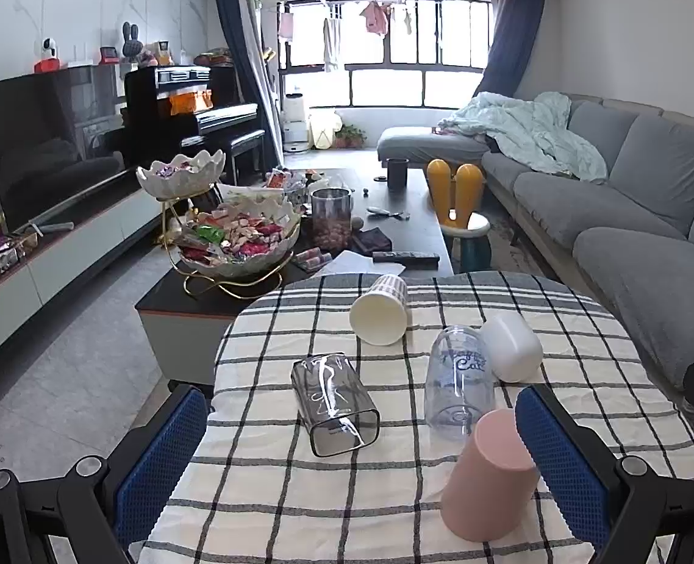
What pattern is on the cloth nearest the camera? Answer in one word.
Checked
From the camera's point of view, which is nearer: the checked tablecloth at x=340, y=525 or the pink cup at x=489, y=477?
pink cup
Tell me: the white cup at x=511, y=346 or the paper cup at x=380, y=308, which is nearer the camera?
white cup
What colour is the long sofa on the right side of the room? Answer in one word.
Grey
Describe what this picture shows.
A gripper is over a cloth-covered surface holding several cups, in a living room with a sofa, a piano, and a low table with bowls of wrapped sweets.
